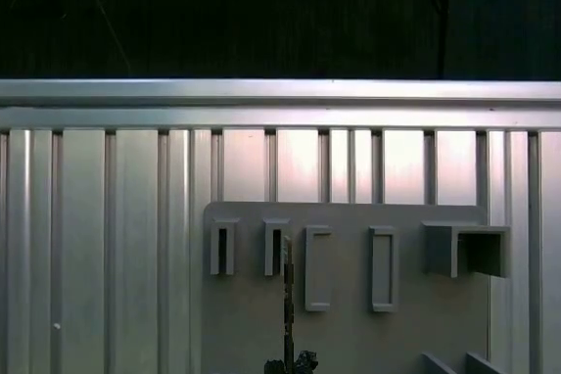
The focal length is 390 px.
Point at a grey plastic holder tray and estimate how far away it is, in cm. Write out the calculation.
Position in the image: (391, 295)
Endpoints: (202, 307), (487, 316)
Apparent span = √((487 − 202)² + (316 − 307)²) = 285 px
Physical span ≈ 20.7 cm
Distance from the camera = focal length × physical span ÷ apparent span = 390 × 20.7 ÷ 285 = 28.3 cm
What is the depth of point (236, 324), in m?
0.28
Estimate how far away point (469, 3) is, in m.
1.14
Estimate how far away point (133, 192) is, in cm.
28.5
